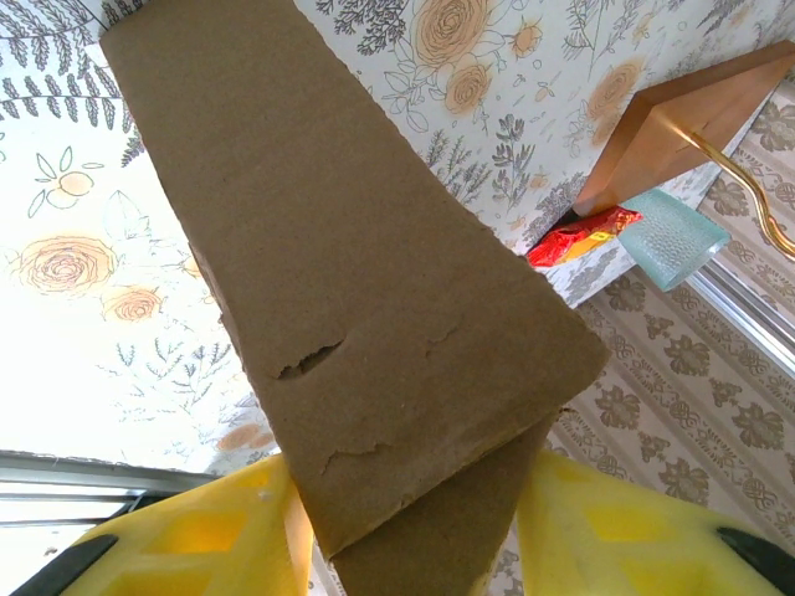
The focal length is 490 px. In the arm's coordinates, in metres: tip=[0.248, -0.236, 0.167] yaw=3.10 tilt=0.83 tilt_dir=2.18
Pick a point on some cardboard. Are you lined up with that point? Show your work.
Cardboard: pixel (404, 347)
Spot straight below the gripper: (139, 62)
Offset right in the image ≈ 0.009 m
Offset up in the image ≈ 0.019 m (measured in the arm's xy plane; from this camera angle, the point appears below the landing spot)
Image right, in the arm's axes = (cos(yaw), sin(yaw)) = (cos(3.10), sin(3.10)) = (-0.999, 0.042)
Image up, in the arm's axes = (-sin(yaw), cos(yaw)) = (-0.042, -0.999)
Move = offset right × image right + offset up × image up = 0.009 × (-0.999, 0.042) + 0.019 × (-0.042, -0.999) = (-0.010, -0.019) m
Goal = tip + move = (0.248, -0.236) + (-0.010, -0.019) = (0.238, -0.255) m
Distance to move = √((-0.010)² + (-0.019)²) = 0.021 m
Lined up (within 0.02 m)? 0.021 ≥ 0.02, so no
